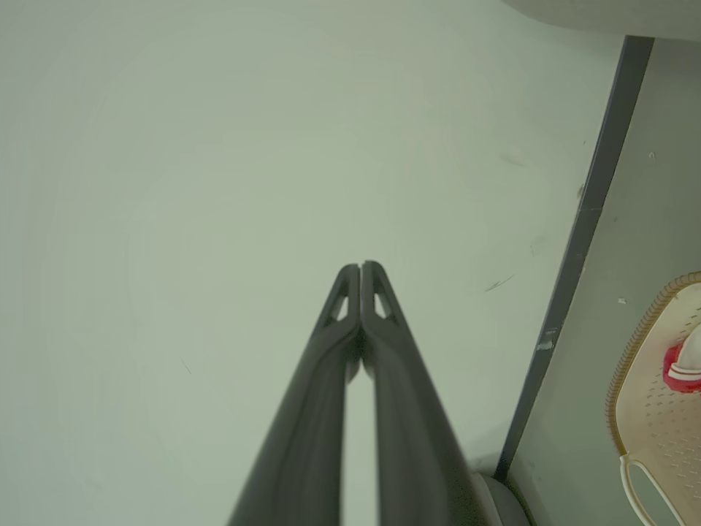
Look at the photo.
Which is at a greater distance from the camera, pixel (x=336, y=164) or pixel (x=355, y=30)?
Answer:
In this photo, of pixel (x=336, y=164) and pixel (x=355, y=30), the more distant one is pixel (x=336, y=164).
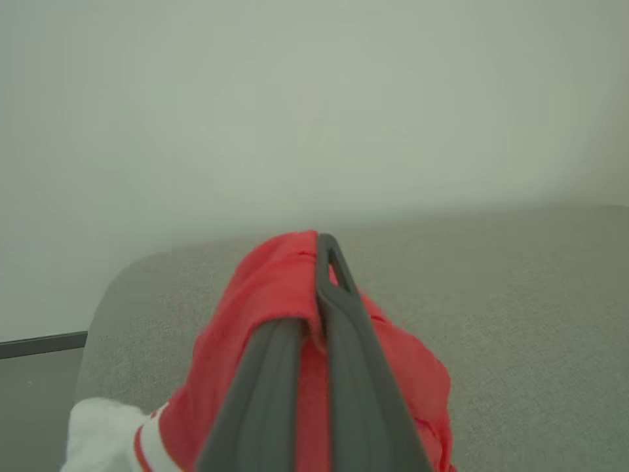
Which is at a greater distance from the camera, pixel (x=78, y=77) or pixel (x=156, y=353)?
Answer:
In this photo, of pixel (x=78, y=77) and pixel (x=156, y=353), the more distant one is pixel (x=78, y=77).
